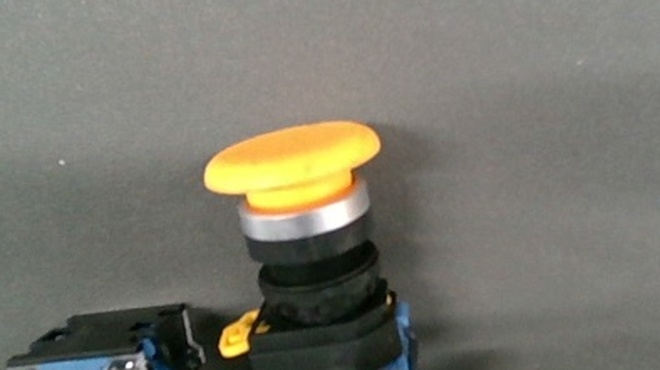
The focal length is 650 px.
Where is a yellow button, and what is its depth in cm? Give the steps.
Position in the image: (297, 168)
Edges: (205, 184), (372, 156)
Apparent size = √((372 - 205)² + (184 - 156)²) = 169 px
Actual size ≈ 3.8 cm
Distance from the camera = focal length × actual size / apparent size = 650 × 3.8 / 169 = 14.6 cm
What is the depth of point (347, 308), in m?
0.147
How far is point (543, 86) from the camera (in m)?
0.154
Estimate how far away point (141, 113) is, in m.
0.160
